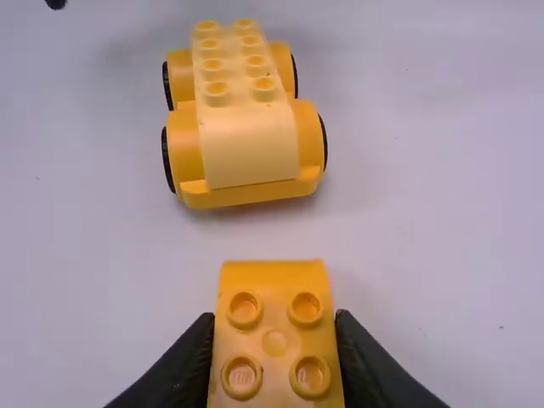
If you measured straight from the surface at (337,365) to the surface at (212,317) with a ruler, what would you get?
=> ~3.4 cm
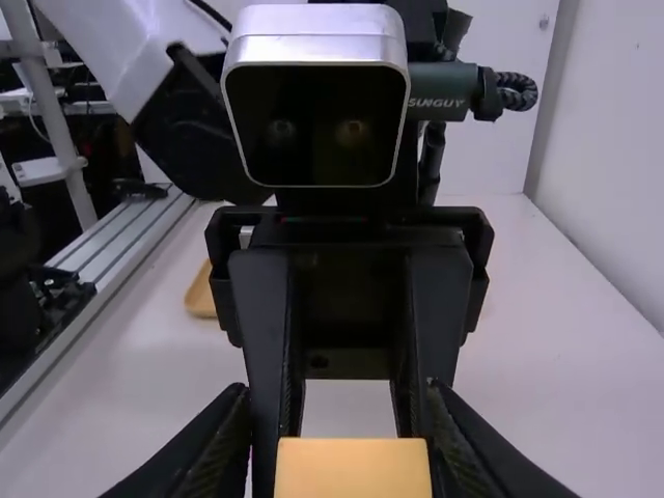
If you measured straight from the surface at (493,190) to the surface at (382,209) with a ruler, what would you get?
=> ~77.7 cm
